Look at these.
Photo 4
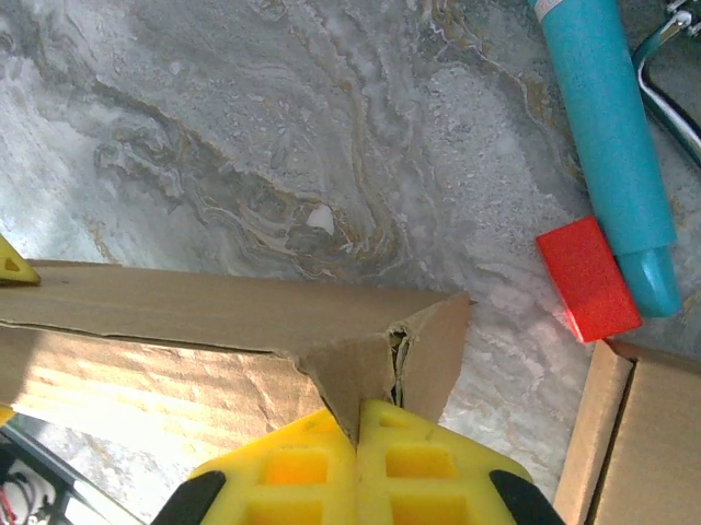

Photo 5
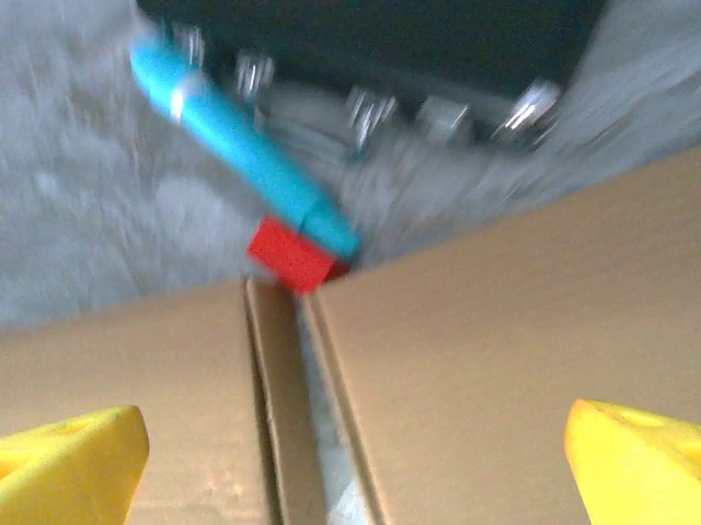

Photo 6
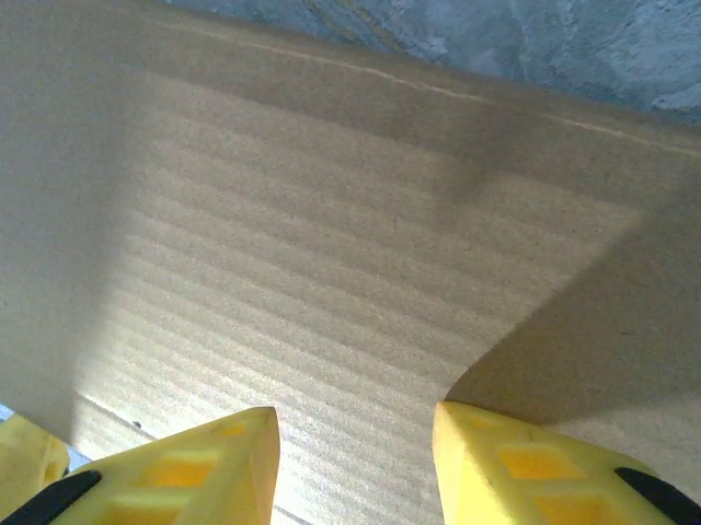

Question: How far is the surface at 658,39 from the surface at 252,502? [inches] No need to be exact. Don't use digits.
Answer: Five inches

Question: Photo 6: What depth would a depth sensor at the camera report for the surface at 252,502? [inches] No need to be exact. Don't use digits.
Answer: Three inches

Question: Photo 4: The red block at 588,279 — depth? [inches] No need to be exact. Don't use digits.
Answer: Eight inches

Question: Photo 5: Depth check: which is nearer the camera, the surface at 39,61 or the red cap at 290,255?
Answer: The red cap at 290,255

